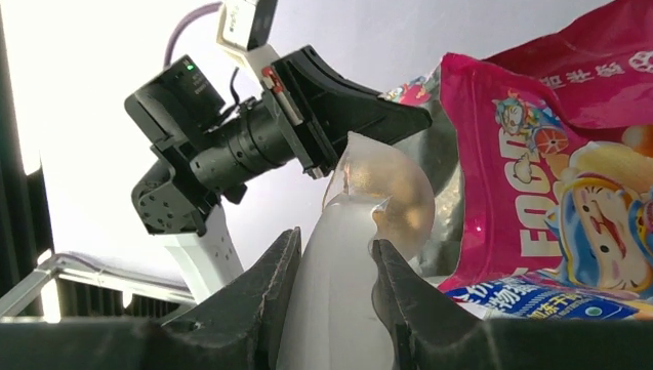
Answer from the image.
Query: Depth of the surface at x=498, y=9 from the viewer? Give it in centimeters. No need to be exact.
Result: Estimated at 65 centimeters.
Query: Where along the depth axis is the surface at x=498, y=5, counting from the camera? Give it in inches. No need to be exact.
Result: That's 25 inches.
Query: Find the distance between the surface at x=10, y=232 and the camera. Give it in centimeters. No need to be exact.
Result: Roughly 203 centimeters from the viewpoint.
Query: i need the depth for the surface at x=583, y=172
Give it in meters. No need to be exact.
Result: Looks like 0.26 meters.
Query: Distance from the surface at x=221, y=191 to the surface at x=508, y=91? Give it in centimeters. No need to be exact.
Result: roughly 27 centimeters
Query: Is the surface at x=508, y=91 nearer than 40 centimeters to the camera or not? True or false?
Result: True.
